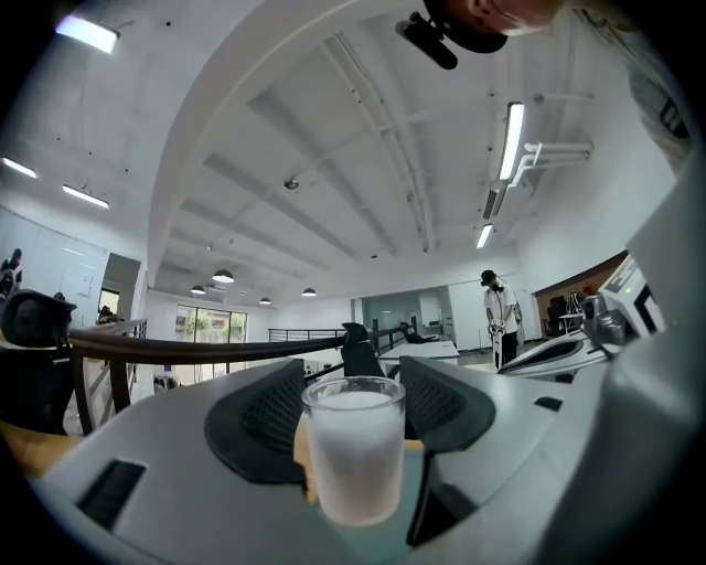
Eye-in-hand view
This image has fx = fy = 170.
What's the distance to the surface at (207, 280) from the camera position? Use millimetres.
5625
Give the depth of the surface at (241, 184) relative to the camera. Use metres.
2.61
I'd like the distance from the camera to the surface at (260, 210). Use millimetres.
3545
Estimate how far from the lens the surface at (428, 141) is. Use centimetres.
191
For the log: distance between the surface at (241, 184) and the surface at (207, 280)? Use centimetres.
519
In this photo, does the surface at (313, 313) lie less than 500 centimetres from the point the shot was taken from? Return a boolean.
False
